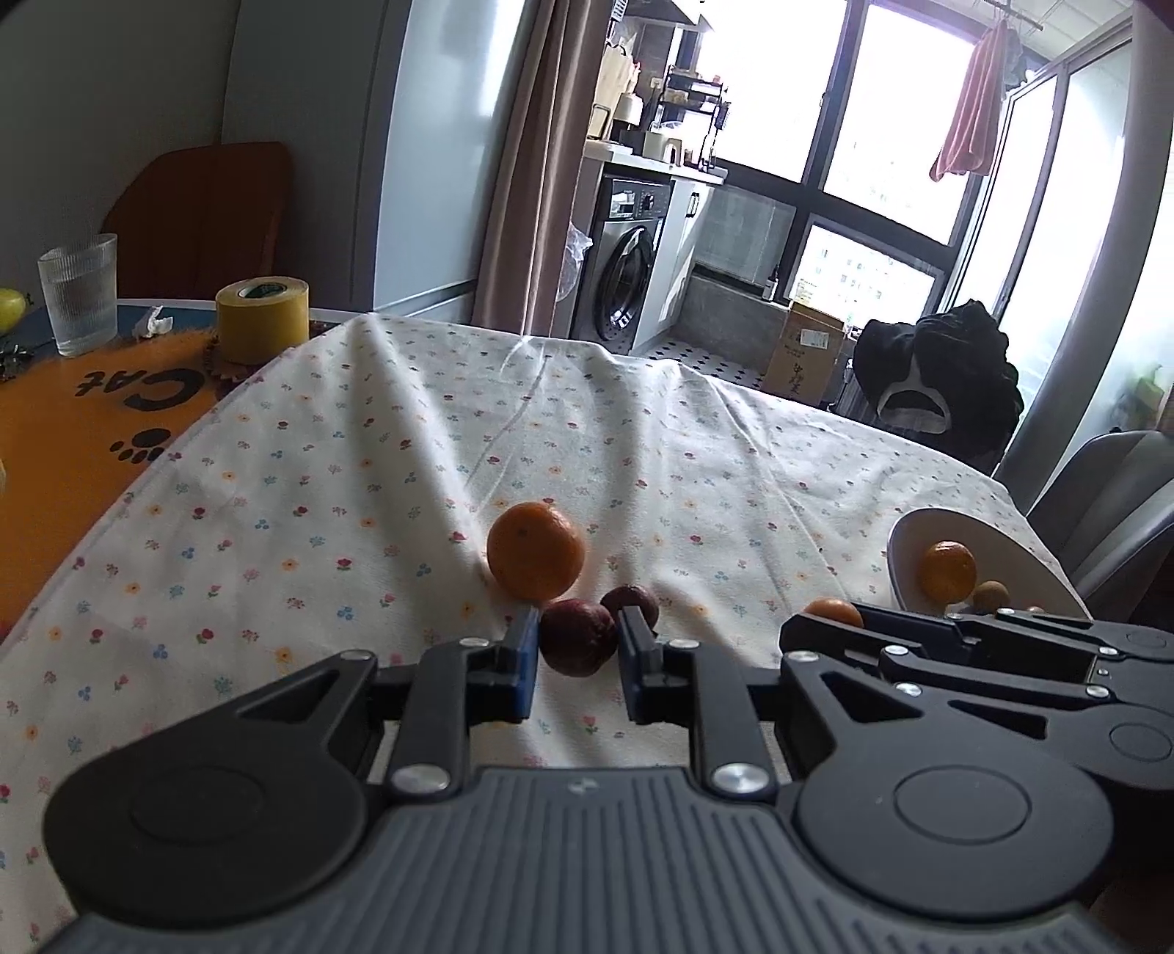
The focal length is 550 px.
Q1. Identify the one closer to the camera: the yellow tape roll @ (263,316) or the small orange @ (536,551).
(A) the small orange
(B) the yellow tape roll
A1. A

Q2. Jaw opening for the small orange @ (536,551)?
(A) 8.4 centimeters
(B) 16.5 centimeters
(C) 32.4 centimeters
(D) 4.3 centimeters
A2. D

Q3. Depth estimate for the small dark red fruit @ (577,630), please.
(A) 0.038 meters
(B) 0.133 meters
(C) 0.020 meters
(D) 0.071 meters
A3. B

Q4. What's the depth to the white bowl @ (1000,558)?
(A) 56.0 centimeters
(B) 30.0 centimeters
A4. B

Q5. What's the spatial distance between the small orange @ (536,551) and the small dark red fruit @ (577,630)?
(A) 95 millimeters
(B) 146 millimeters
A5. A

